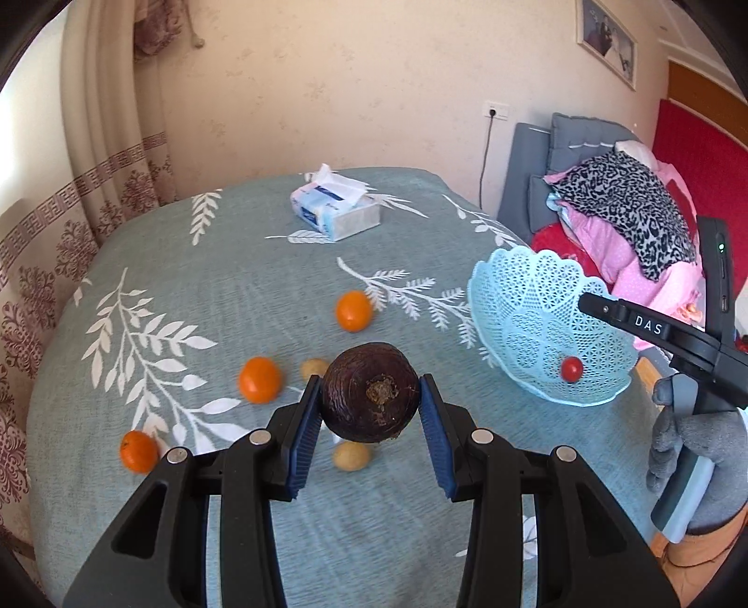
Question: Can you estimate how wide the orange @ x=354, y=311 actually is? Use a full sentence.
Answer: The span of the orange @ x=354, y=311 from edge to edge is 3.7 centimeters.

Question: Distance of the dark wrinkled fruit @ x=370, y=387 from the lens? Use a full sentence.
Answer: The dark wrinkled fruit @ x=370, y=387 has a depth from the camera of 10.4 centimeters.

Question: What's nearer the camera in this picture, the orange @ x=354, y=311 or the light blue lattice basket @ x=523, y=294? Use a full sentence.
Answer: For the orange @ x=354, y=311 versus the light blue lattice basket @ x=523, y=294, closer to the camera is the orange.

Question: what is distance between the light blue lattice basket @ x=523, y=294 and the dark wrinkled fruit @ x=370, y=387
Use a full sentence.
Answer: The light blue lattice basket @ x=523, y=294 and the dark wrinkled fruit @ x=370, y=387 sit about 30.4 centimeters from each other.

